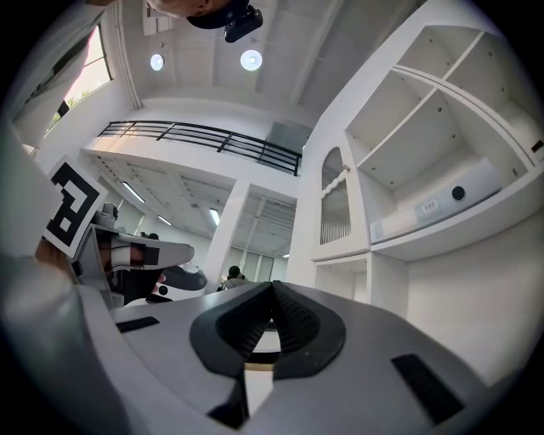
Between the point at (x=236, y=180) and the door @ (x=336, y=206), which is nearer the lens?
The door @ (x=336, y=206)
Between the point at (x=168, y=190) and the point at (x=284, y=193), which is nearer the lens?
The point at (x=284, y=193)
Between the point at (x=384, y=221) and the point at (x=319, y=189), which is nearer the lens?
The point at (x=384, y=221)
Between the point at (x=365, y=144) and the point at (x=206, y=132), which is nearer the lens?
The point at (x=365, y=144)
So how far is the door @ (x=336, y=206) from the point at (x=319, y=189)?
0.21 m
